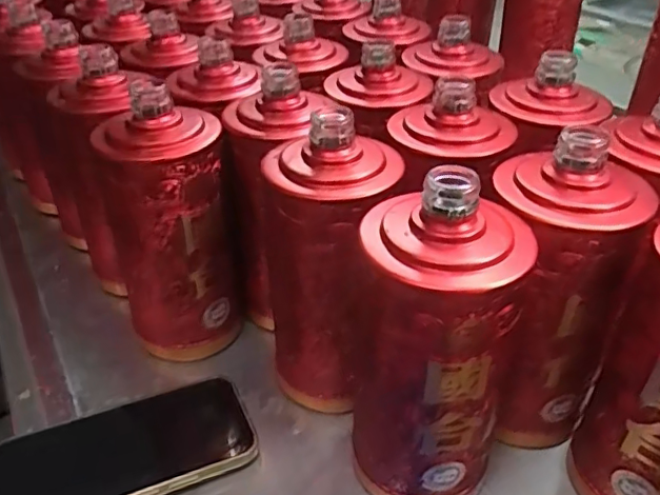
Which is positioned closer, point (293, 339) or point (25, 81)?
point (293, 339)

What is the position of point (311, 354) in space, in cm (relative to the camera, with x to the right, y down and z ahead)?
(-1.2, 6.9, 38.4)

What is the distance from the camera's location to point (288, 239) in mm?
353

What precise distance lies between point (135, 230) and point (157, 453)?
0.159 metres

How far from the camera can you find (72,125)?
0.472 m

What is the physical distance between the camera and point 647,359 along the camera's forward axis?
29.3cm

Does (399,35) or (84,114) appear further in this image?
(399,35)

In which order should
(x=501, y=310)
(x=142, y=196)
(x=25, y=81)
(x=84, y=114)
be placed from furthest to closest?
(x=25, y=81) → (x=84, y=114) → (x=142, y=196) → (x=501, y=310)

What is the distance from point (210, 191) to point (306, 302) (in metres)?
0.102

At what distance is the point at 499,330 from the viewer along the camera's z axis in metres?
0.276

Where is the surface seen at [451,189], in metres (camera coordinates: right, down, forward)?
(0.055, -0.026, 0.269)

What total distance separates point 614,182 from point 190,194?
25.4 centimetres

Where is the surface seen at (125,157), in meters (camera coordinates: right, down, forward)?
(-0.127, -0.056, 0.368)

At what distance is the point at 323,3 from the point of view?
0.675 m

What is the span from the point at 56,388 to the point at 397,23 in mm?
447

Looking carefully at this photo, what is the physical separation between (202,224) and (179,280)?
0.045m

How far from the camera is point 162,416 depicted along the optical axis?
0.415 meters

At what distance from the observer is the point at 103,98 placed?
17.77 inches

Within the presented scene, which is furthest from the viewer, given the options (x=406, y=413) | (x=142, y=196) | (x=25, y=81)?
(x=25, y=81)

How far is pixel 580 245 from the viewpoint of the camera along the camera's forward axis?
0.304 meters

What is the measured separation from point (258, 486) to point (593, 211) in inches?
10.22

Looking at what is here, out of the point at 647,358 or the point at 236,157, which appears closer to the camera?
the point at 647,358

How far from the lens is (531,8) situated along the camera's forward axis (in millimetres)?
687
